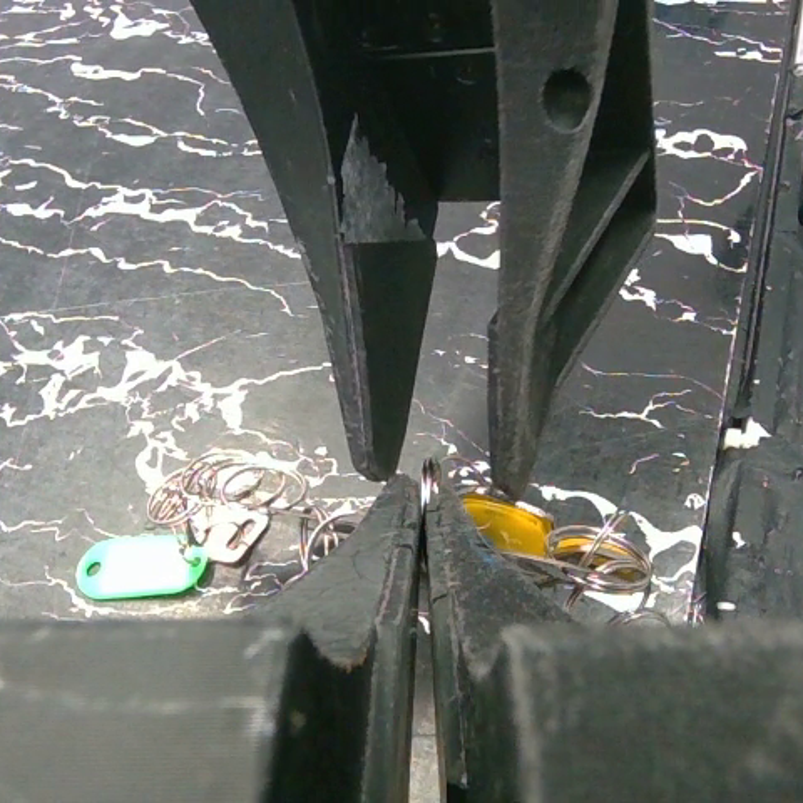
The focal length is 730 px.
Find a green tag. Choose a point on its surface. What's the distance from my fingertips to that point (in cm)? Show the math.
Where the fingertips would meet: at (421, 495), depth ≈ 14.9 cm
Green tag: at (134, 567), depth ≈ 26.2 cm
Forward = object depth − fingertip depth = 26.2 − 14.9 = 11.3 cm
Right of the fingertips ≈ -10.6 cm
Down from the fingertips ≈ 4.0 cm
Straight-line distance = √(forward² + right² + down²) = √(11.3² + (-10.6)² + 4.0²) = 16.0 cm
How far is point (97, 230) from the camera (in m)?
0.370
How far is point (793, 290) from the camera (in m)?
0.320
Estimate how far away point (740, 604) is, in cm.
24.4
